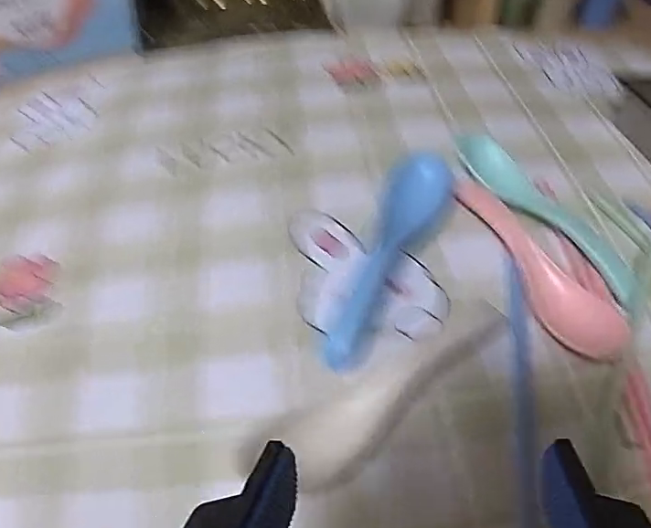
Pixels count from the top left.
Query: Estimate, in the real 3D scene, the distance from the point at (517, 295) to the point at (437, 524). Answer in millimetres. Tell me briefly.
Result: The point at (517, 295) and the point at (437, 524) are 130 millimeters apart.
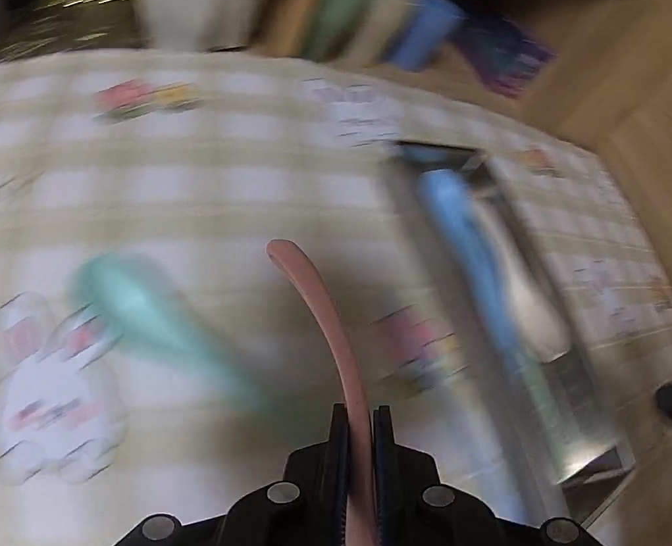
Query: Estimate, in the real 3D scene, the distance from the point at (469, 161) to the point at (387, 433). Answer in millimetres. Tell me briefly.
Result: The point at (469, 161) and the point at (387, 433) are 273 millimeters apart.
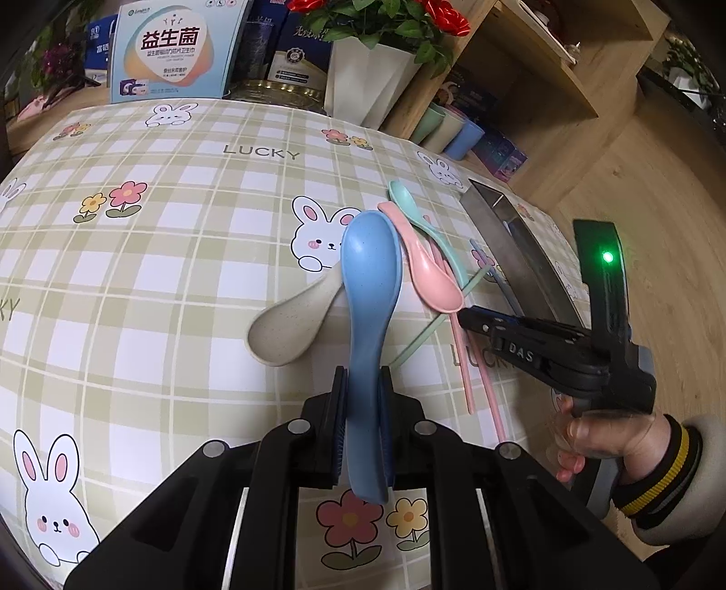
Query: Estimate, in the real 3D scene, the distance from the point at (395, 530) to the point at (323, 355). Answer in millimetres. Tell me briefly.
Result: The point at (395, 530) and the point at (323, 355) are 128 millimeters apart.
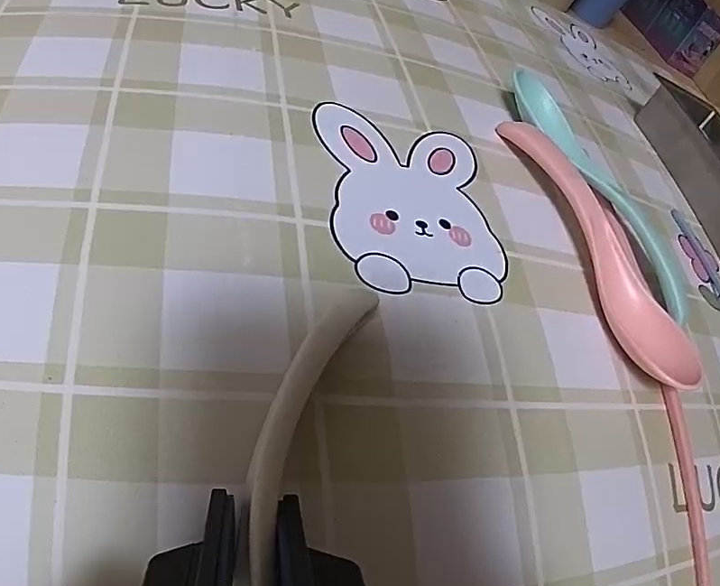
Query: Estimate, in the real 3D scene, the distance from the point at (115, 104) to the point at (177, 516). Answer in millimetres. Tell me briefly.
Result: The point at (115, 104) and the point at (177, 516) are 147 millimeters apart.
